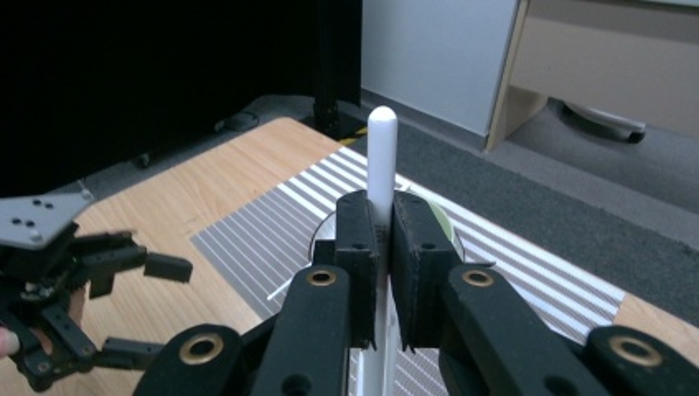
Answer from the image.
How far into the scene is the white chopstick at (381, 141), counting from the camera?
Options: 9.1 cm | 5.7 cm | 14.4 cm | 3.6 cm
9.1 cm
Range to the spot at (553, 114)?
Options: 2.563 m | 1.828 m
1.828 m
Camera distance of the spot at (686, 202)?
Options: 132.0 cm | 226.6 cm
132.0 cm
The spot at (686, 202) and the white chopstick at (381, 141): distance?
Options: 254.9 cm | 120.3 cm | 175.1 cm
175.1 cm
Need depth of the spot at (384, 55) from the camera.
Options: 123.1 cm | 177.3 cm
177.3 cm
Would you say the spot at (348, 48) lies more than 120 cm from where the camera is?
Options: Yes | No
Yes
